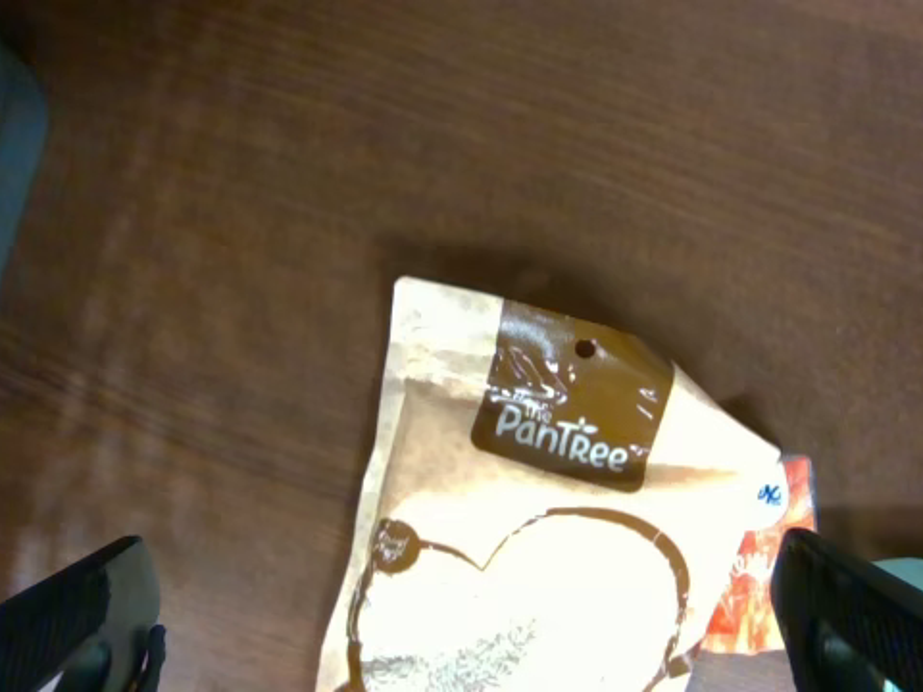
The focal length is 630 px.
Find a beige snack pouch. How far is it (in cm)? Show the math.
Pixel: (564, 477)
Edges: (363, 484), (733, 558)
Apparent span = √((733 - 363)² + (558 - 484)²) = 377 px
Actual span ≈ 15.2 cm
Distance from the camera = focal length × actual span / apparent span = 630 × 15.2 / 377 = 25.4 cm
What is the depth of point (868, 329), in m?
0.269
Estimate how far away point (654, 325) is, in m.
0.271
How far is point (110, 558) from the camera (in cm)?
8.3
